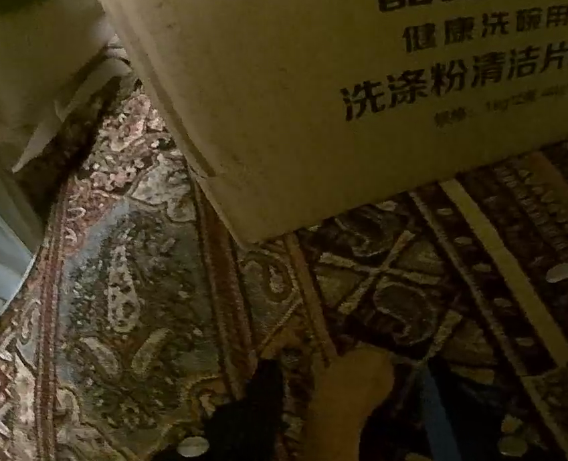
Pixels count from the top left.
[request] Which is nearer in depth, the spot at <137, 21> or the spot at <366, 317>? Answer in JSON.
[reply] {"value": "spot at <137, 21>"}
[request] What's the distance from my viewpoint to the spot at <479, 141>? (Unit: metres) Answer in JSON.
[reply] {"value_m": 0.142}
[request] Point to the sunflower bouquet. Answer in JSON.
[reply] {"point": null}
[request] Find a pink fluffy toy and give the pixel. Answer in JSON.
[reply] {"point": null}
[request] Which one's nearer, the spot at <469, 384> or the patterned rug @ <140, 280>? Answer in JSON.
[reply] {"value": "spot at <469, 384>"}
